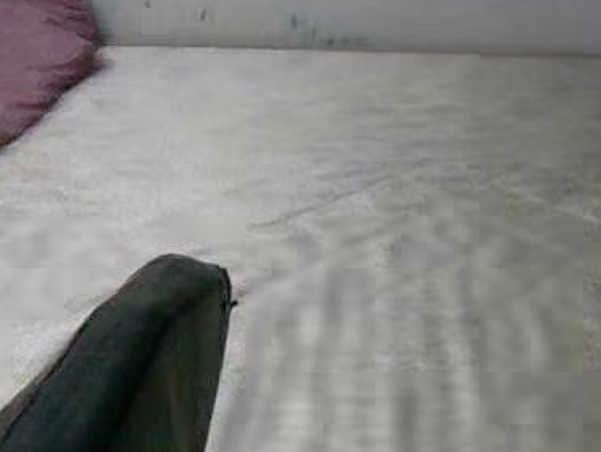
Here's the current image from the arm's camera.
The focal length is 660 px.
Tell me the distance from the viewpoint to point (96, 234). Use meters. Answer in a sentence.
It's 0.830 metres away.
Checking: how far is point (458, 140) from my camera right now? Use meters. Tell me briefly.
Roughly 0.992 metres.
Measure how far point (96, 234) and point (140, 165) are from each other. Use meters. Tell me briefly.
Somewhere around 0.174 metres.
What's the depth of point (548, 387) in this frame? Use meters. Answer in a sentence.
I'd estimate 0.579 metres.
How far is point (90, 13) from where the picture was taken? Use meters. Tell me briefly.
1.384 metres, roughly.
